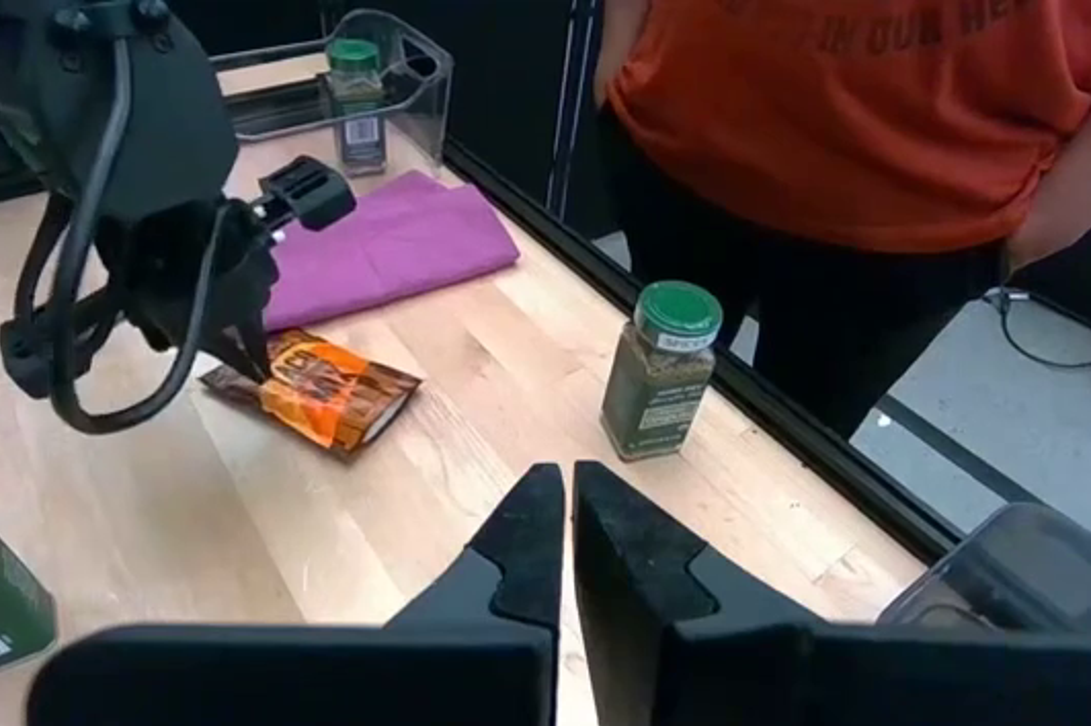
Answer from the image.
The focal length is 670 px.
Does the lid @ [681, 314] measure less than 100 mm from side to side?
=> Yes
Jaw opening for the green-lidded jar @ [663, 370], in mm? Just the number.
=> 52
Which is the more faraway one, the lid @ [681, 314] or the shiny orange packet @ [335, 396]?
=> shiny orange packet
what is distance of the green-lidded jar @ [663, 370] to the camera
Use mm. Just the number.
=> 356
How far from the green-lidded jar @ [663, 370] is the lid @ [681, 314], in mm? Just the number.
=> 31
